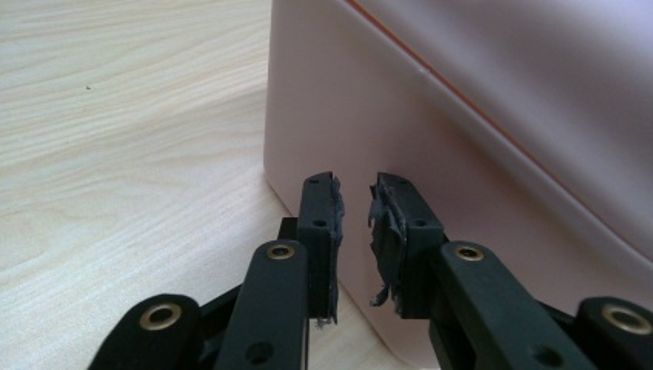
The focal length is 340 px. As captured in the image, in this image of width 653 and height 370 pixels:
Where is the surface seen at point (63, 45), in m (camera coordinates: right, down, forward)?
(-0.188, -0.100, 0.237)

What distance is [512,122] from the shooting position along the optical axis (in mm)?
83

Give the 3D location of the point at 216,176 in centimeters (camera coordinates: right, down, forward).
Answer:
(-6.6, -0.5, 20.0)

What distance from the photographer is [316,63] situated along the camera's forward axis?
0.113 metres

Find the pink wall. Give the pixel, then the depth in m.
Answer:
(385, 124), 0.095 m

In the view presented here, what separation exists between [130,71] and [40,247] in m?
0.135

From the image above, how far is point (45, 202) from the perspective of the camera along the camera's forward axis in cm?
17.0

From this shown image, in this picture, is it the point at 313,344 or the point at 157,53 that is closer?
the point at 313,344

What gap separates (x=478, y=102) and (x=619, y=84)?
2.8cm

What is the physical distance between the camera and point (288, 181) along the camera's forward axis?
0.182 m

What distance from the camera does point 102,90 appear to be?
0.723 ft

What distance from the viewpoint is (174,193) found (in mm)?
188

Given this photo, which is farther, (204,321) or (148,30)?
(148,30)

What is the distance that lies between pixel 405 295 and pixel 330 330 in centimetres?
9.7

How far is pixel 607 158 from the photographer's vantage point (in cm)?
7.3

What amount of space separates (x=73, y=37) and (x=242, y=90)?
0.129 meters

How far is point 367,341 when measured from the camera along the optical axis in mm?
164

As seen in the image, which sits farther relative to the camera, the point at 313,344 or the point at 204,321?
the point at 313,344
